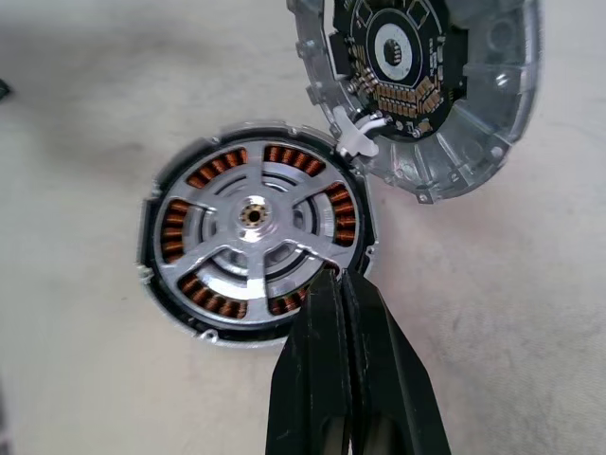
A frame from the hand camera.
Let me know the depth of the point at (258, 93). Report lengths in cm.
Roughly 20.6 centimetres from the viewpoint.
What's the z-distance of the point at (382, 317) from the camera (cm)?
The camera is 7.7 centimetres from the point at (382, 317).
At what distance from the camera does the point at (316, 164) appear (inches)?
About 5.9 inches.
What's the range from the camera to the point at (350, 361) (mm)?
Roughly 71 millimetres from the viewpoint.
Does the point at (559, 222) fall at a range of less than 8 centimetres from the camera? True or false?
False
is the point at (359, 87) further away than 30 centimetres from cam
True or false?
False
